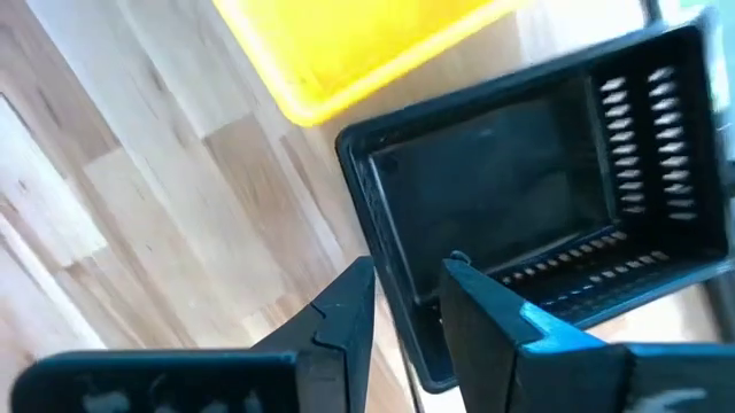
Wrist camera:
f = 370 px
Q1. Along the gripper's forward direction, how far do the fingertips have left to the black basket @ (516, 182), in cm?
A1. Around 11.8 cm to go.

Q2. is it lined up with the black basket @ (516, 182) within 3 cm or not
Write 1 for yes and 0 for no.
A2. 0

